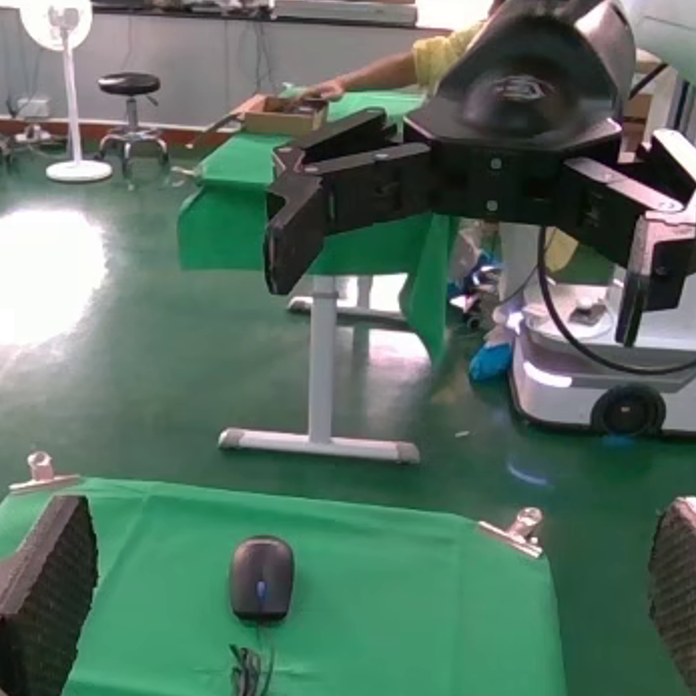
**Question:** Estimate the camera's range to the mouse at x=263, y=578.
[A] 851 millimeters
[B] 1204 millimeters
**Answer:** A

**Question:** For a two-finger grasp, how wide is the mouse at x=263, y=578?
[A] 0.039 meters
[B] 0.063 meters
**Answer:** B

